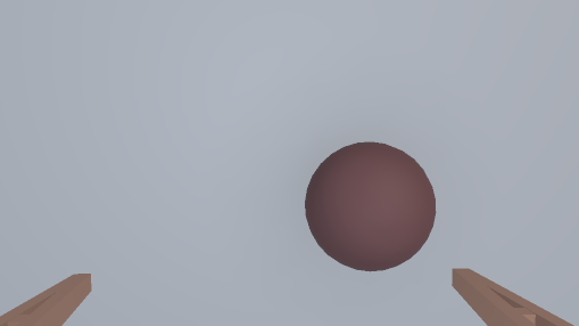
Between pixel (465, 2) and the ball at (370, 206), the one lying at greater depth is pixel (465, 2).
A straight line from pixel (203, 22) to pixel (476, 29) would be 0.100 m long.
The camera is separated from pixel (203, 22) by 0.170 m.
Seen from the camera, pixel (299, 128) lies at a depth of 0.178 m.
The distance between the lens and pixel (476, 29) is 0.178 m.
